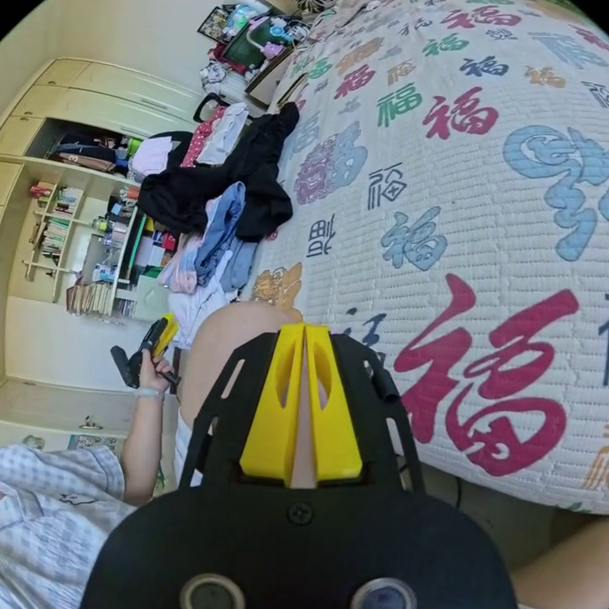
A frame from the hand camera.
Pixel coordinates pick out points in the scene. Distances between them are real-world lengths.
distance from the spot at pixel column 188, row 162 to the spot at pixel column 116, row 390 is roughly two thousand three hundred thirty millimetres
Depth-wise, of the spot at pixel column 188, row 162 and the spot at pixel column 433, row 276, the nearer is the spot at pixel column 433, row 276.
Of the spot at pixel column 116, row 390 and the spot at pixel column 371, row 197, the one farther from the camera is the spot at pixel column 116, row 390.
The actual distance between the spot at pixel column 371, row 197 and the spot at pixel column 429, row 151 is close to one hundred four millimetres.
